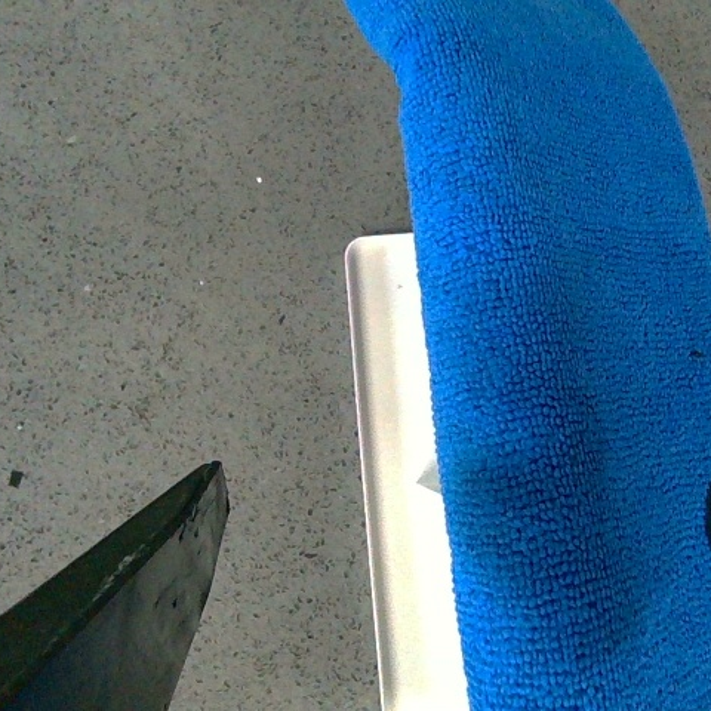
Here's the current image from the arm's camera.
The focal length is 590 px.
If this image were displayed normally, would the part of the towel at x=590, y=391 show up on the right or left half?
right
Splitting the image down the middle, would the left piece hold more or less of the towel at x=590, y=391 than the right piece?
less
